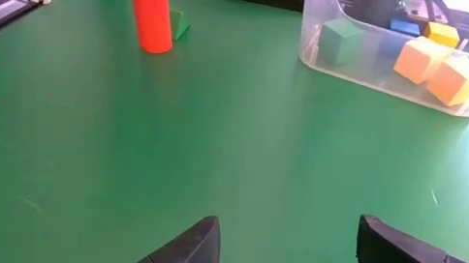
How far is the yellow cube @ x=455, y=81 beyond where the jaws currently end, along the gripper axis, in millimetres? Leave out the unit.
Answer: 189
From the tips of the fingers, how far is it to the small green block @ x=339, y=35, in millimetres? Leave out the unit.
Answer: 234
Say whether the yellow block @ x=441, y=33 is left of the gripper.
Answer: No
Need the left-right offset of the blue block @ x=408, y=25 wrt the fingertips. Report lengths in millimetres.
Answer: right by 152
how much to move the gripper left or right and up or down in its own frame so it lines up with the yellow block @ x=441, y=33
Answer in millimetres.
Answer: right by 175 / up by 80
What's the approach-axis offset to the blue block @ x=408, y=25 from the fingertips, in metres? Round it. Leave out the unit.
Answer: 0.29
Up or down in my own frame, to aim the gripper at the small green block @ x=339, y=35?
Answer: up
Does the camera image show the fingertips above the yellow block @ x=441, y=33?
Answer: No
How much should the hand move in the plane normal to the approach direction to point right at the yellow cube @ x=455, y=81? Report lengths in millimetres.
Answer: right by 159 / up by 36
